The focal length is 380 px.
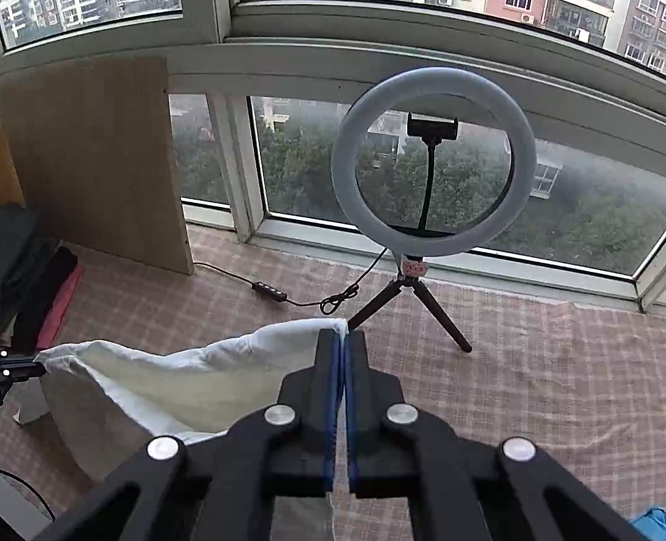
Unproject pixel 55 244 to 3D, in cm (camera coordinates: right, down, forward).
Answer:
(-57.7, -4.0, 63.4)

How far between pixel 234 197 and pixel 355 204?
0.310m

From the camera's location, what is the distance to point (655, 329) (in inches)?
23.30

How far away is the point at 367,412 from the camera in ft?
0.291

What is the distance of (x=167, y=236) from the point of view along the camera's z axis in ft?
2.160

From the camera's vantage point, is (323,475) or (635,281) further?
(635,281)

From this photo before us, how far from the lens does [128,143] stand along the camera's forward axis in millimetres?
550

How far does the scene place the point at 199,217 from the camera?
0.787 metres

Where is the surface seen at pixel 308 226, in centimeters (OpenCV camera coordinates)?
(-4.9, -8.9, 76.7)

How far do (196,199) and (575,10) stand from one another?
0.789 m

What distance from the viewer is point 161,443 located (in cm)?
7.3

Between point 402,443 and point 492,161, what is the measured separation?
0.551m

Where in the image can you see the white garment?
[169,379]

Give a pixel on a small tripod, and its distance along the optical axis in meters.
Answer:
(413, 268), 0.519 meters

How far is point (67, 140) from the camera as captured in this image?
580 millimetres

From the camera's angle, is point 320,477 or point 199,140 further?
point 199,140

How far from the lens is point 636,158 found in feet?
1.301

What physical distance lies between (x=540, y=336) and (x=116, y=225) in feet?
2.772

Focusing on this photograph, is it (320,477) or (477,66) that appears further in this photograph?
(477,66)
